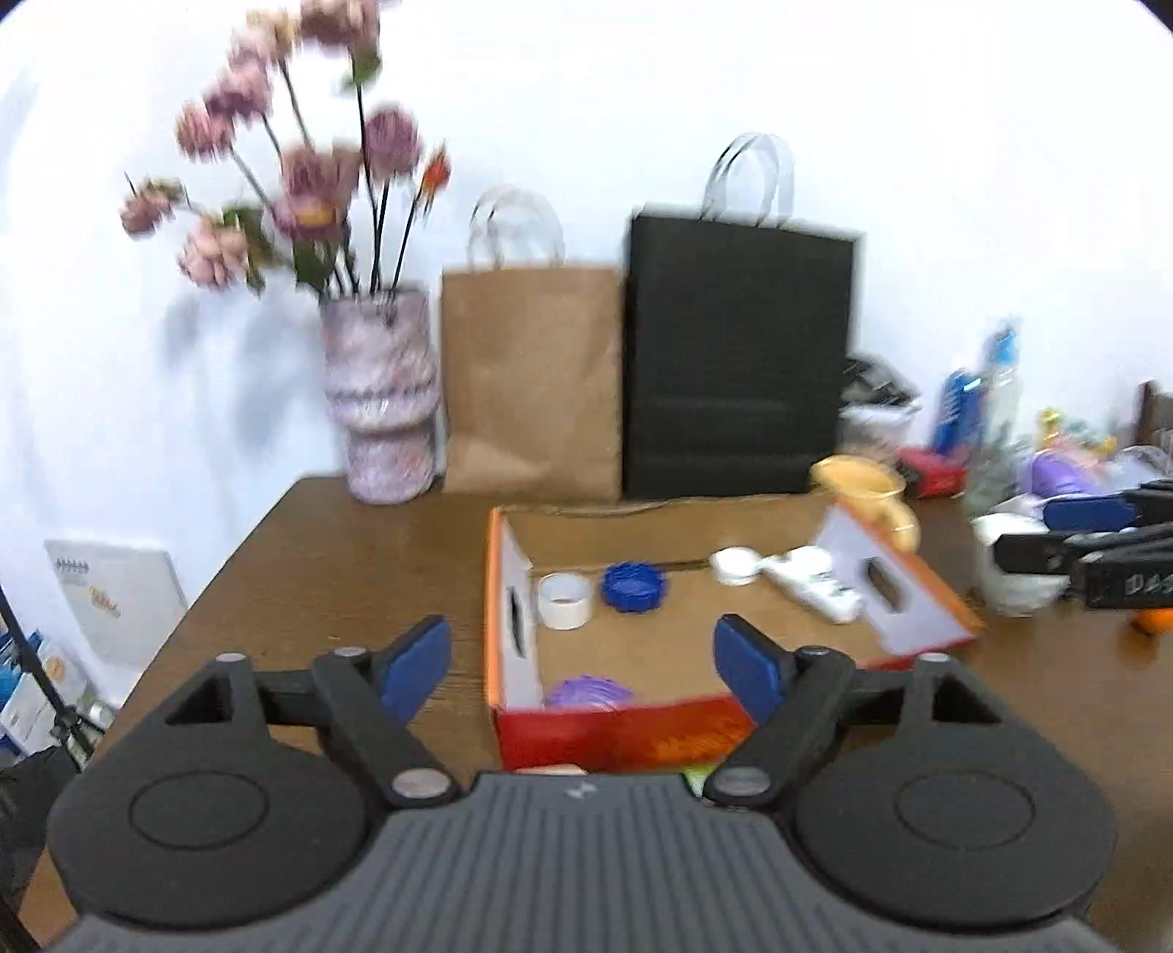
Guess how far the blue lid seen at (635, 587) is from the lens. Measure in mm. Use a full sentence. The camera is separated from the blue lid seen at (635, 587) by 443 millimeters.
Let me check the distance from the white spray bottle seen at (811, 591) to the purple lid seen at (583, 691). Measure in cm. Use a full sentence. The direct distance between the white spray bottle seen at (811, 591) and the purple lid seen at (583, 691) works out to 22.7 centimeters.
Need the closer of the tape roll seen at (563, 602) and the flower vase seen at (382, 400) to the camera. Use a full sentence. The tape roll seen at (563, 602) and the flower vase seen at (382, 400) differ in depth, and the closer of them is the tape roll.
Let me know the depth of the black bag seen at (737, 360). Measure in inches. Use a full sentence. The distance from the camera to the black bag seen at (737, 360) is 22.2 inches.
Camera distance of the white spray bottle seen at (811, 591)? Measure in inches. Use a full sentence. The white spray bottle seen at (811, 591) sits 17.2 inches from the camera.
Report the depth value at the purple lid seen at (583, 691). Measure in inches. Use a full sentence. The depth of the purple lid seen at (583, 691) is 12.9 inches.
